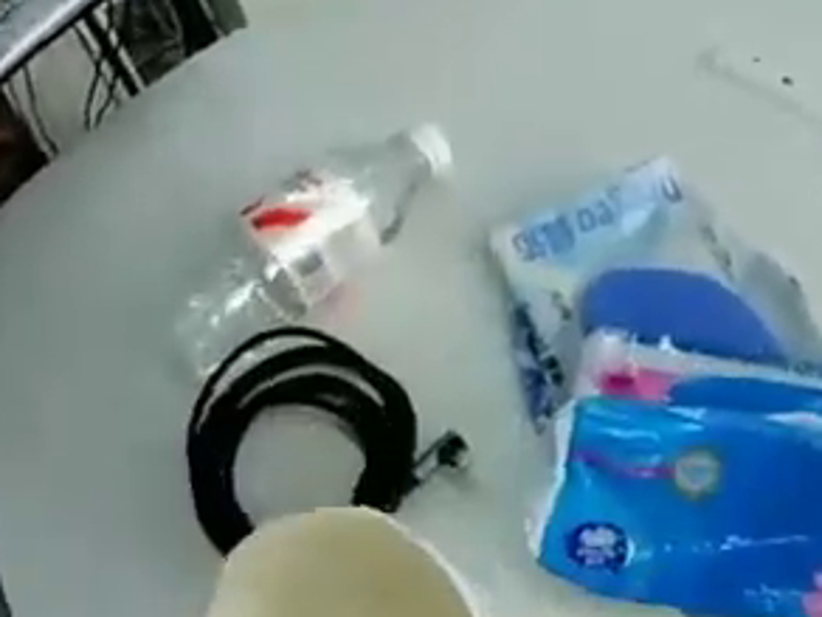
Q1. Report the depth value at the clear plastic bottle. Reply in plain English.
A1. The distance between the lens and the clear plastic bottle is 262 mm.

